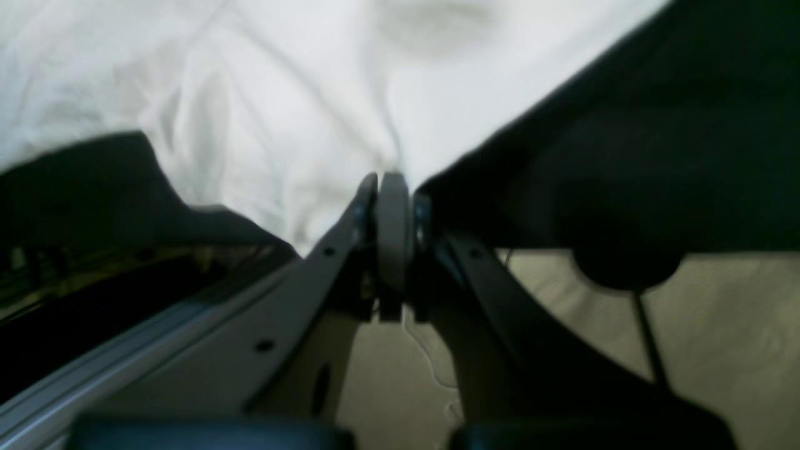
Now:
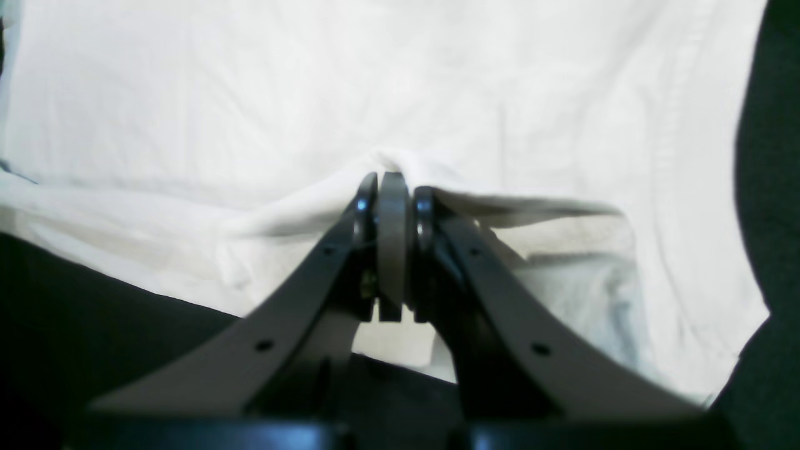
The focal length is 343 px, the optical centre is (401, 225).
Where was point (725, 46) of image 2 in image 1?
out of view
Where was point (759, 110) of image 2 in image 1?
out of view
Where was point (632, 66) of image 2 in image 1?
out of view
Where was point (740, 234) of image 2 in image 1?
out of view
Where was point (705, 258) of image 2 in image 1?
out of view
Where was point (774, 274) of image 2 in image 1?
out of view
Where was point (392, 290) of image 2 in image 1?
on the gripper
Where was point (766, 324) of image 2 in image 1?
out of view
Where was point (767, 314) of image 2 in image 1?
out of view
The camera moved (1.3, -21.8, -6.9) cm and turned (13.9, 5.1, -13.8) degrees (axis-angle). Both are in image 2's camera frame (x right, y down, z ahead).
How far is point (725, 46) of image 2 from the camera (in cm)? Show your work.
Match in image 1: out of view, so can't triangulate
Depth by eye ≈ 13.9 cm
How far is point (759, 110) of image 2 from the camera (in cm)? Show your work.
Match in image 1: out of view, so can't triangulate
Depth by eye ≈ 13.6 cm
